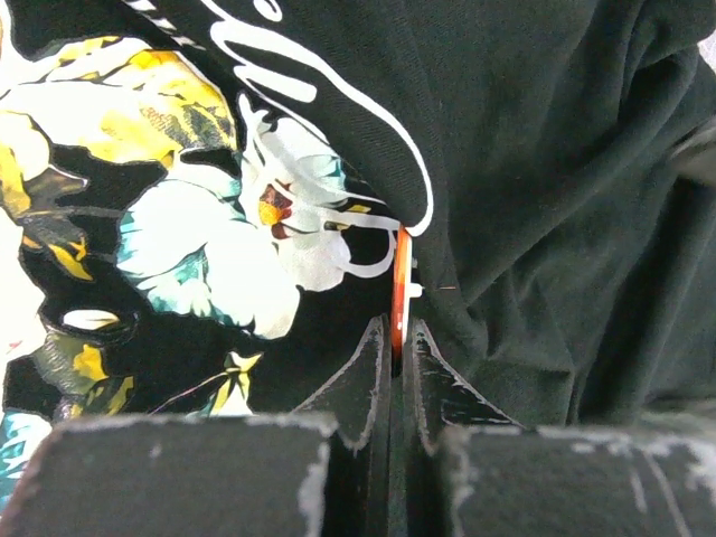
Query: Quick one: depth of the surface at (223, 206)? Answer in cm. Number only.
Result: 12.6
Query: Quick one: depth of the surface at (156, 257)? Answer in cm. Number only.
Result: 12.0
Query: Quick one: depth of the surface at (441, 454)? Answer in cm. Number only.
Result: 3.8
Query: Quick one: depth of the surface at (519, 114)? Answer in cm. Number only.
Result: 16.6
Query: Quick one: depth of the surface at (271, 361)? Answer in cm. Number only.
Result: 13.6
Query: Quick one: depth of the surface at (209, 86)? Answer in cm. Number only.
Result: 12.1
